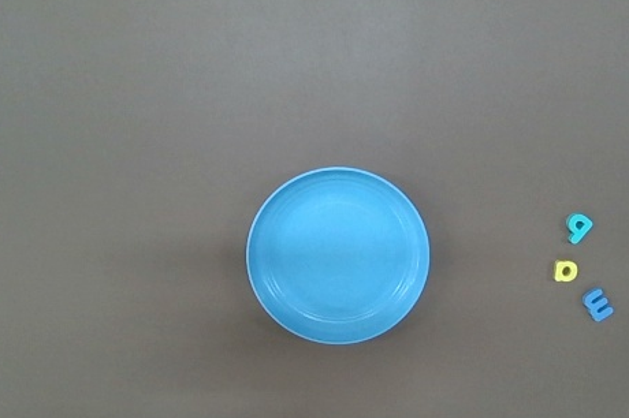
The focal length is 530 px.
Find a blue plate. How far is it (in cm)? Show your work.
Location: (338, 239)
Edge pixels: (246, 256), (428, 256)
Size in the image = 428 - 246 = 182 px
Actual size ≈ 19.7 cm
Distance = focal length * actual size / size in the image = 530 * 19.7 / 182 = 57.4 cm
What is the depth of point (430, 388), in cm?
63.7
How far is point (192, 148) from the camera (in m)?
0.571
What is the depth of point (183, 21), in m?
0.543
